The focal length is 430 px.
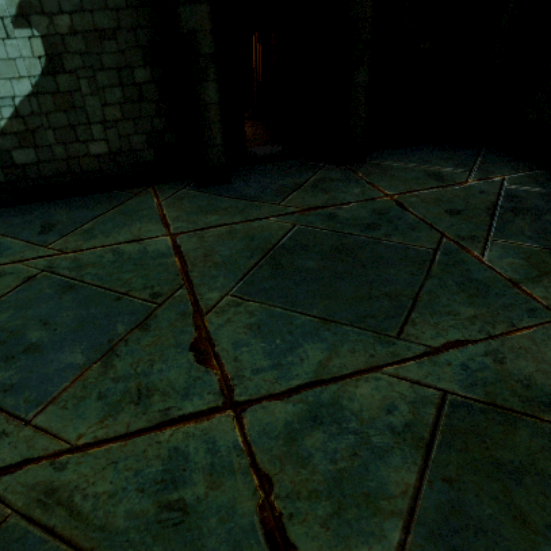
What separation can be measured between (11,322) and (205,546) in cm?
405

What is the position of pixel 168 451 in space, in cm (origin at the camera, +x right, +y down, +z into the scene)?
(-102, 167, 389)

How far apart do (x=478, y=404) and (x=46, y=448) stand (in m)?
4.30

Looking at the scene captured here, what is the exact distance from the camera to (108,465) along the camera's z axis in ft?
12.3

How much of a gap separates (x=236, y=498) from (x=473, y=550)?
1880 millimetres

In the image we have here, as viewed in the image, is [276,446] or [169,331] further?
[169,331]

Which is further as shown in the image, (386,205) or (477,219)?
(386,205)

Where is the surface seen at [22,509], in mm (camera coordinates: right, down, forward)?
(-2167, 2001, 3388)

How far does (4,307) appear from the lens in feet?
19.0

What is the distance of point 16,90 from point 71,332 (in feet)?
17.6

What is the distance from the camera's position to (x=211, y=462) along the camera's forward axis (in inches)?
150

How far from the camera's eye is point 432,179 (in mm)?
9445

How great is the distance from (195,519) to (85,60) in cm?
825

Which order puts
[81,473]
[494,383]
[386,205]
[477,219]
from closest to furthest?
[81,473] → [494,383] → [477,219] → [386,205]

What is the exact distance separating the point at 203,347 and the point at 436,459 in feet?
9.08

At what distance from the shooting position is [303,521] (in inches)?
132

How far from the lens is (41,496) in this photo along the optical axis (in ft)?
11.5

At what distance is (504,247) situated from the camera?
7071 millimetres

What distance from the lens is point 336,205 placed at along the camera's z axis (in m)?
8.46

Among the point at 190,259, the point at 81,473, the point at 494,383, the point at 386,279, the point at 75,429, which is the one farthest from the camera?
the point at 190,259

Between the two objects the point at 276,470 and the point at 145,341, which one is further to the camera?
the point at 145,341

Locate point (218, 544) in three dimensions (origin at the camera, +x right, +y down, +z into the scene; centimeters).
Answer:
(-45, 212, 319)

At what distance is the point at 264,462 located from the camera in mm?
3817
